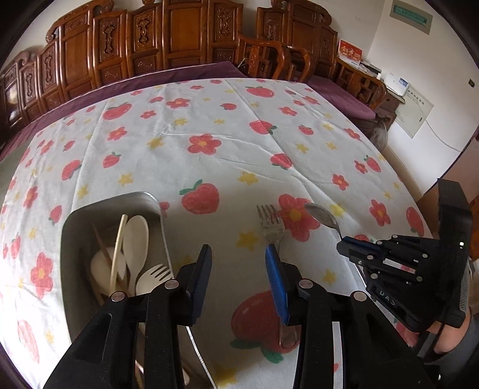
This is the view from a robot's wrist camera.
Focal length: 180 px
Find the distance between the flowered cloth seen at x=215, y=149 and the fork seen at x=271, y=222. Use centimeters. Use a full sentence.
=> distance from the flowered cloth seen at x=215, y=149 to the fork seen at x=271, y=222 is roughly 14.9 centimeters
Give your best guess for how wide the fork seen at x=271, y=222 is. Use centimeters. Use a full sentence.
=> Side to side, the width of the fork seen at x=271, y=222 is about 2.8 centimeters.
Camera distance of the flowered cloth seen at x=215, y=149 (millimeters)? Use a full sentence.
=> Measured from the camera, the flowered cloth seen at x=215, y=149 is 285 millimeters away.
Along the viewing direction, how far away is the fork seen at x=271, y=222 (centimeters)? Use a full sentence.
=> The z-distance from the camera to the fork seen at x=271, y=222 is 22.2 centimeters.
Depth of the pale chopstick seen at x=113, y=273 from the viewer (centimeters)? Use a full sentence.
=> The distance between the lens and the pale chopstick seen at x=113, y=273 is 13.6 centimeters.
